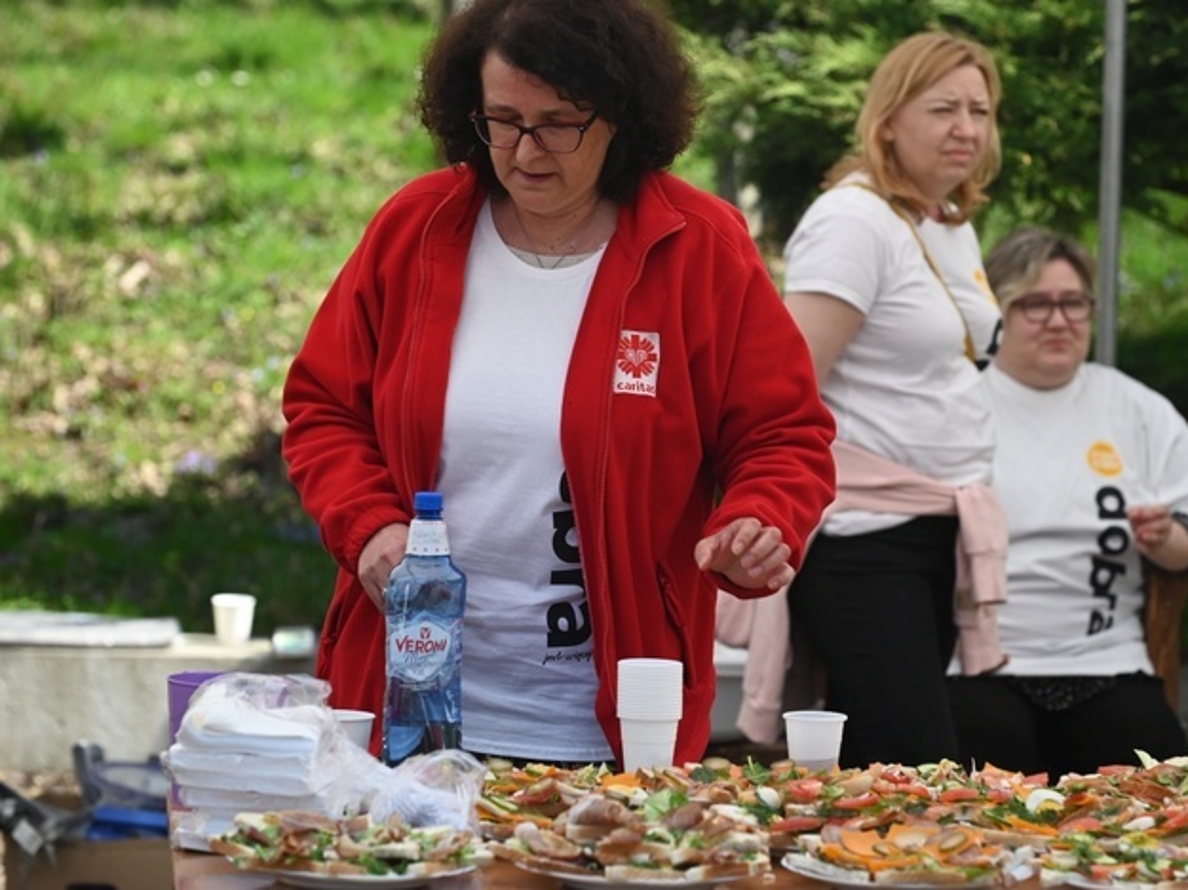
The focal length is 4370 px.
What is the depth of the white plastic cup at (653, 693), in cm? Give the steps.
Opposite edges: (616, 689), (683, 689)
Actual size ≈ 7.8 cm
Size in the image = 683 − 616 = 67 px
Depth = focal length × actual size ÷ size in the image = 4370 × 7.8 ÷ 67 = 508.7 cm
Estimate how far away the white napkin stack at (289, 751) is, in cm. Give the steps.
Opposite edges: (165, 769), (387, 769)
Actual size ≈ 23.8 cm
Size in the image = 387 − 165 = 222 px
Depth = focal length × actual size ÷ size in the image = 4370 × 23.8 ÷ 222 = 468.5 cm
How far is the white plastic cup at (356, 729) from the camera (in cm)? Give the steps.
Opposite edges: (333, 717), (375, 717)
Actual size ≈ 4.8 cm
Size in the image = 375 − 333 = 42 px
Depth = focal length × actual size ÷ size in the image = 4370 × 4.8 ÷ 42 = 499.4 cm
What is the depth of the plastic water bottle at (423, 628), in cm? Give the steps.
Opposite edges: (427, 491), (421, 753)
Actual size ≈ 30.8 cm
Size in the image = √((427 − 421)² + (753 − 491)²) = 262 px
Depth = focal length × actual size ÷ size in the image = 4370 × 30.8 ÷ 262 = 513.7 cm
